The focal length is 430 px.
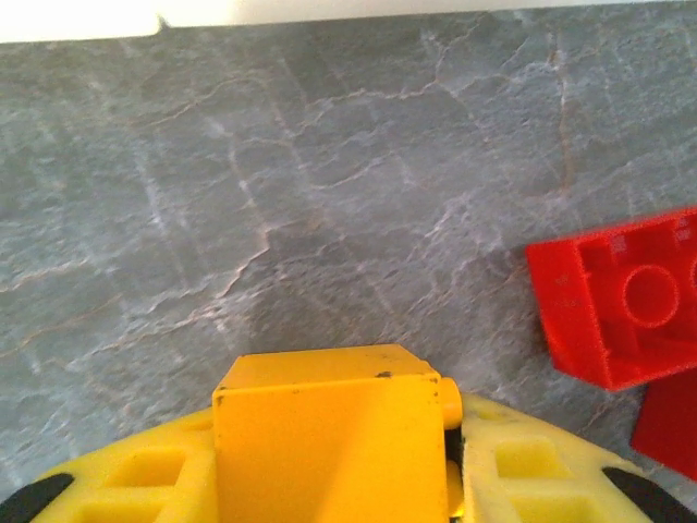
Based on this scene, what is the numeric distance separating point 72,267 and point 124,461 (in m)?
0.053

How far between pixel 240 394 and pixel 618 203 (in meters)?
0.105

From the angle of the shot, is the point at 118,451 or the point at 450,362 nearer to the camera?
the point at 118,451

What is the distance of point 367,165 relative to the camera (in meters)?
0.106

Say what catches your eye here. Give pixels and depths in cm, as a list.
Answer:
- desk (327, 163): 10.5 cm

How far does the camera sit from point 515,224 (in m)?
0.109

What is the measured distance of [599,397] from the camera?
0.109m

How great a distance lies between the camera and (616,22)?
0.371ft

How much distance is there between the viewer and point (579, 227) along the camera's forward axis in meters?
0.110

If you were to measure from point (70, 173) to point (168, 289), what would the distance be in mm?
35

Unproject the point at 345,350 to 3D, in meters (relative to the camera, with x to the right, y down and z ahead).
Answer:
(0.001, 0.020, 0.100)

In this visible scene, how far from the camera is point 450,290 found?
10.7cm

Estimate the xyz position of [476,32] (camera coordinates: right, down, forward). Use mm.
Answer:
(34, -59, 109)

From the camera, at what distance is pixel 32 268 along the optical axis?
0.321ft

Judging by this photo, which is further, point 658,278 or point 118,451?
point 658,278

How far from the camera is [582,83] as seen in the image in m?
0.112

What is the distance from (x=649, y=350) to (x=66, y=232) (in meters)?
0.132
